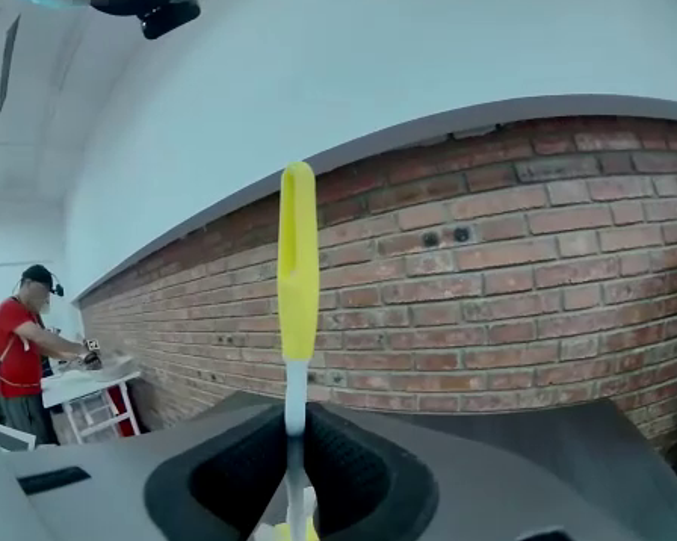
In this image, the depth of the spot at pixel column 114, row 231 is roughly 95 cm.
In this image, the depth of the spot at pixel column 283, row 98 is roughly 50 cm.
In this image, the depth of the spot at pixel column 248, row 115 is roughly 55 cm.
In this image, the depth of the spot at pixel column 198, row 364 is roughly 86 cm.
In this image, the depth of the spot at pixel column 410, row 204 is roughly 55 cm.
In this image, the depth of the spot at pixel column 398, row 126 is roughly 42 cm.
